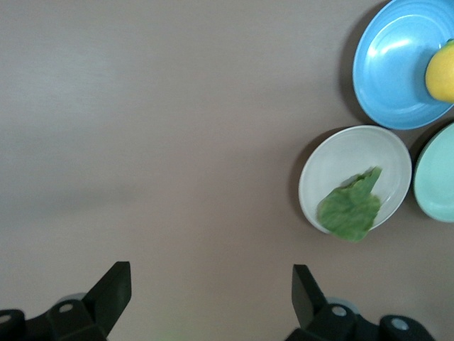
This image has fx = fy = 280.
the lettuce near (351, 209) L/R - Right
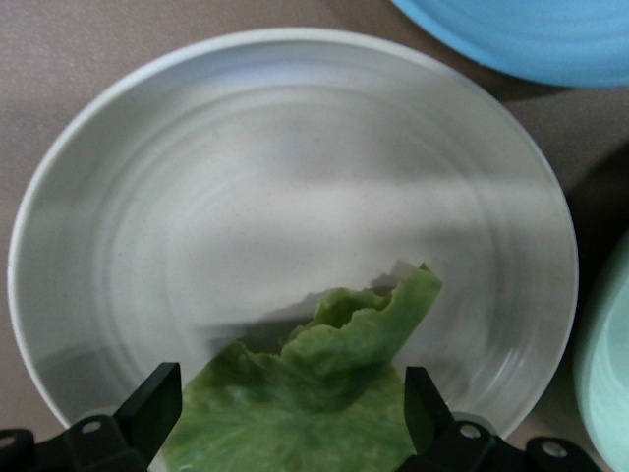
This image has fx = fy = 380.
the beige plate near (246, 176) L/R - Left
